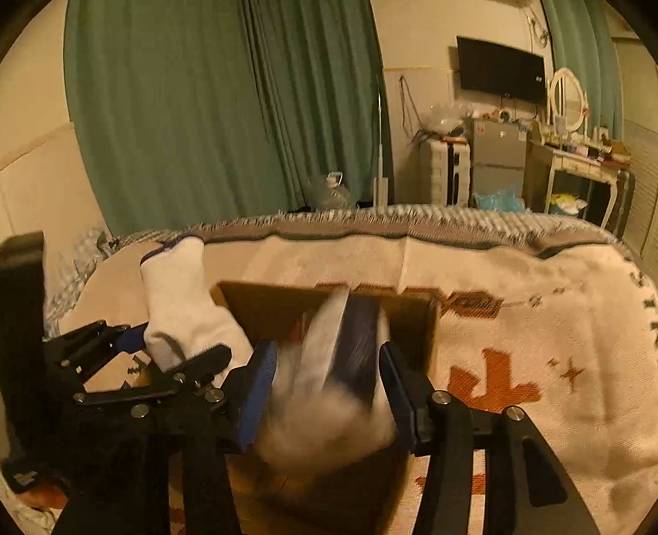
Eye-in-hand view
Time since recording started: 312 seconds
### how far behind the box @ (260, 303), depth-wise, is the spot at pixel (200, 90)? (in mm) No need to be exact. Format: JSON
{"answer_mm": 828}

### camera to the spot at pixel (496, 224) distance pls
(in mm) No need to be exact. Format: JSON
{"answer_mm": 432}

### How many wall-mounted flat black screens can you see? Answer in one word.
One

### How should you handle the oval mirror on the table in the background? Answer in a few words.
Gently, since it could break

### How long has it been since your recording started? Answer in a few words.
312 seconds

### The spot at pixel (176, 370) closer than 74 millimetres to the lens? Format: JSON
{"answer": false}

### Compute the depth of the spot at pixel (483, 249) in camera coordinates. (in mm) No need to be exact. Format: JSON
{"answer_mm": 371}

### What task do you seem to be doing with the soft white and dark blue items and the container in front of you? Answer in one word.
Sorting

